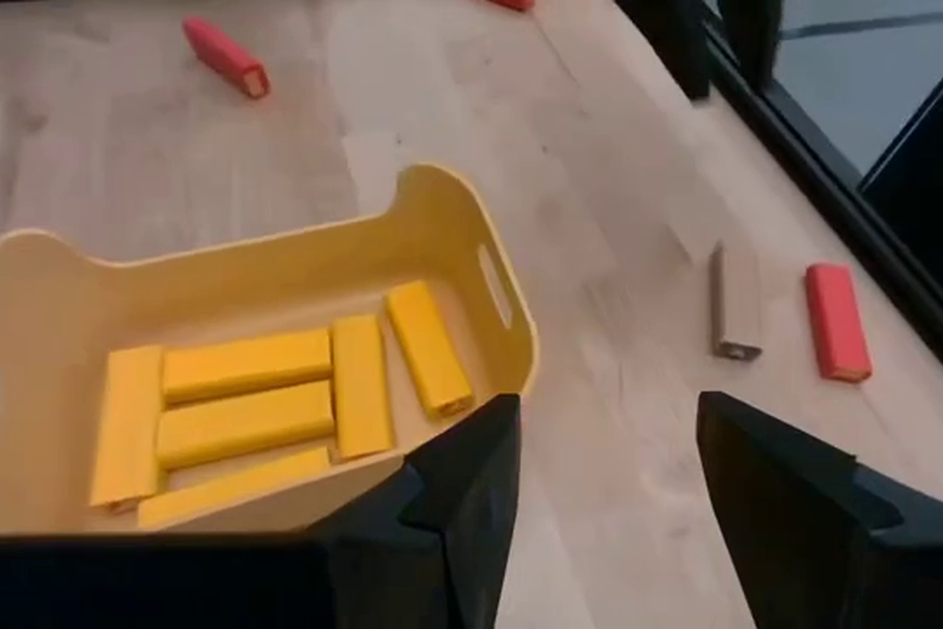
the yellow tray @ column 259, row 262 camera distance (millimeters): 275
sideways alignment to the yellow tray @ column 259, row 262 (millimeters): left by 157
